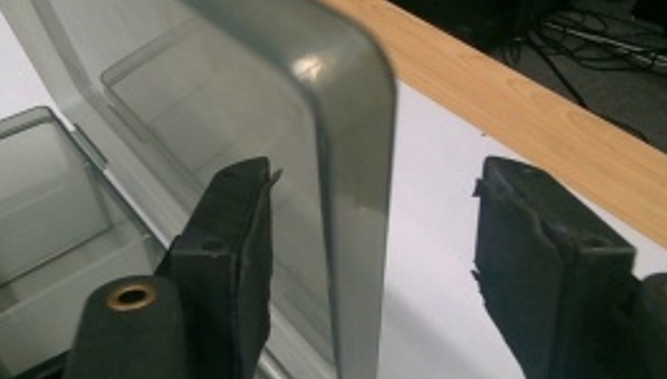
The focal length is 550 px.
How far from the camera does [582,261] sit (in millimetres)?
71

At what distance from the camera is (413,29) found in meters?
0.428

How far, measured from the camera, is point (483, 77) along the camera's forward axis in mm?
387

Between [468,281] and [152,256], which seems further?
[468,281]

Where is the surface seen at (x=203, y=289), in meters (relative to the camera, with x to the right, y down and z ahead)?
(-0.017, 0.013, 0.070)

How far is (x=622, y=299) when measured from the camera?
0.073m

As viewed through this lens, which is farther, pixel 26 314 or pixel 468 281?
pixel 468 281

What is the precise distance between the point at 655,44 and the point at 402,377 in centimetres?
192.7

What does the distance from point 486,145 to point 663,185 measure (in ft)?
0.358

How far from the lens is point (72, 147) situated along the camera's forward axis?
239 millimetres

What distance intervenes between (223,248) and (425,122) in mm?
260

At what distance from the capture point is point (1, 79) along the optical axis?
320 mm

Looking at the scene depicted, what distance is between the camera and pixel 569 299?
0.073 metres

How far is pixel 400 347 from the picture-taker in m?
0.221

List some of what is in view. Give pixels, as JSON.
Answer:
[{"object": "raised lid", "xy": [210, 117]}]

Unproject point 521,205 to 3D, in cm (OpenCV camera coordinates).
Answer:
(2.8, 0.2, 8.3)

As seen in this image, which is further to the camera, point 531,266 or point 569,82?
point 569,82

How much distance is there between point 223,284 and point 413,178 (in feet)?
0.735
